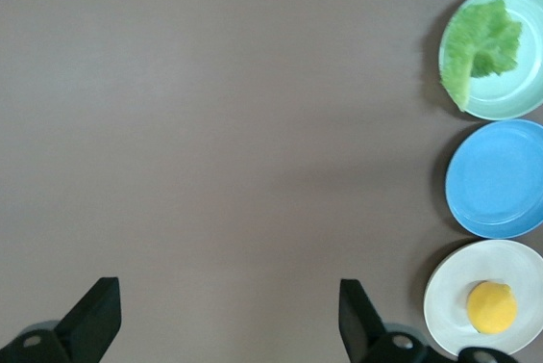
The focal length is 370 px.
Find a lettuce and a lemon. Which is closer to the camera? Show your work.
Lettuce: pixel (482, 44), depth ≈ 54.7 cm
Lemon: pixel (492, 306), depth ≈ 61.0 cm
Depths: 54.7 < 61.0
Closer: lettuce
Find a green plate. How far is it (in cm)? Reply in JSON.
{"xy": [530, 83], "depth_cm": 58.4}
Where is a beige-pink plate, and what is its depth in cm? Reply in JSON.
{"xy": [450, 295], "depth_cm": 64.0}
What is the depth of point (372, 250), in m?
0.634
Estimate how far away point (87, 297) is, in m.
0.131
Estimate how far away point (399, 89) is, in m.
0.585
